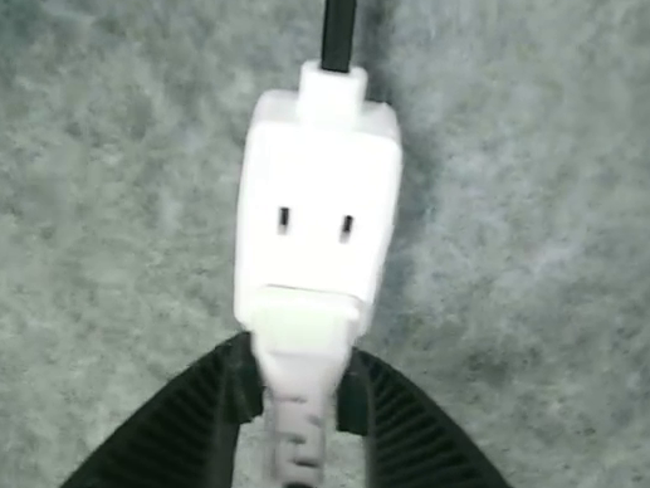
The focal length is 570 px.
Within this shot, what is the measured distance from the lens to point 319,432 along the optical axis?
0.378 ft

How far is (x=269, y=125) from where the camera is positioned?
100 mm

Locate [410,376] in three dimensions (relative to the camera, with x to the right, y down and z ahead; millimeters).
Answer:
(22, 34, 142)

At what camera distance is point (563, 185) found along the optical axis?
0.359ft

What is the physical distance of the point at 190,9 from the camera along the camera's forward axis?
10.6cm

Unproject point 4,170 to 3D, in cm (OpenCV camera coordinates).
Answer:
(-7.4, -1.7, 13.2)

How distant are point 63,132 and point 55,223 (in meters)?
0.025

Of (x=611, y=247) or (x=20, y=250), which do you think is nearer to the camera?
(x=611, y=247)

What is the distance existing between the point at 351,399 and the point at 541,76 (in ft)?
0.229

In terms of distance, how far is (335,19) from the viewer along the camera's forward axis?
9.5 cm

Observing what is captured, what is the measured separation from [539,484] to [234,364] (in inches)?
3.80

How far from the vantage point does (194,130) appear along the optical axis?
11.8 centimetres

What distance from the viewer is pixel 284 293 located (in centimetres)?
11.1

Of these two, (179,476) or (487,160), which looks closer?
(179,476)

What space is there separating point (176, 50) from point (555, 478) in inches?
5.53

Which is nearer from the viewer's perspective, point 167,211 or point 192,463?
point 192,463

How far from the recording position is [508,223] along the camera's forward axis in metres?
0.116

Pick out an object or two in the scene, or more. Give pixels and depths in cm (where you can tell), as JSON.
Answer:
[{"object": "black cord", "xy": [341, 6]}, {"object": "white two-prong plug", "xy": [301, 333], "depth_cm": 11.2}, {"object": "outlet block", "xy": [316, 215], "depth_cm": 10.5}]
